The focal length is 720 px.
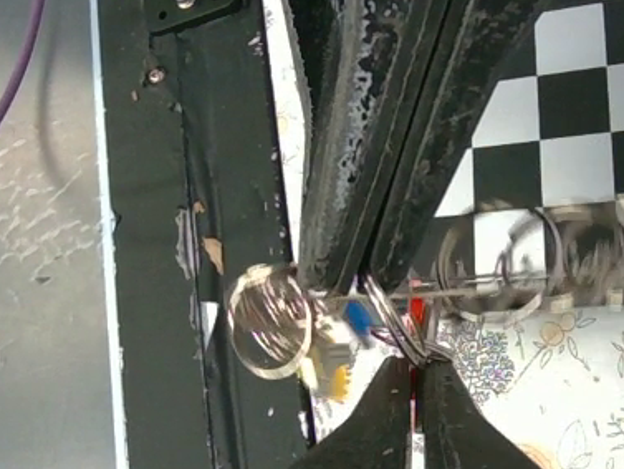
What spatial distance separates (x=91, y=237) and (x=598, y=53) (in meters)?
0.33

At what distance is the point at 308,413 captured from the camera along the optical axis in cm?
40.4

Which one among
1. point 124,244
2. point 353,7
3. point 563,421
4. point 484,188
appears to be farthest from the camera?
point 124,244

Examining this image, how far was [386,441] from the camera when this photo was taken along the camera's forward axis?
95mm

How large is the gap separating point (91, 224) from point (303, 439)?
20.6 cm

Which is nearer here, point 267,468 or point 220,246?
point 267,468

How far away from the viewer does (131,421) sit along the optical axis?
0.45 metres

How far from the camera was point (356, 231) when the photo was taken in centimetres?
10.6

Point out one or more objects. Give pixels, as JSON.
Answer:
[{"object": "smaller round split ring", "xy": [389, 314]}, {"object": "keyring", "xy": [616, 252]}]

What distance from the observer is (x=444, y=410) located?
107 mm

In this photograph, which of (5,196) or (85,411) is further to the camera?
(5,196)

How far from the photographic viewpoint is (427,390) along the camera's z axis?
0.12 meters

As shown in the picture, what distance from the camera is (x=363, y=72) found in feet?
0.31

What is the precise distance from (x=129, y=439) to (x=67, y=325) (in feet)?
0.29

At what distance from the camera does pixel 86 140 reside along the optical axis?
0.51m

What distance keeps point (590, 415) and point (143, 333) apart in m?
0.27

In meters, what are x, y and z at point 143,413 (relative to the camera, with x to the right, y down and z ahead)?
(-0.101, 0.109, 0.447)

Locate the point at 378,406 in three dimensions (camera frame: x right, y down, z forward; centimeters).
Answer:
(1.0, 2.7, 11.0)
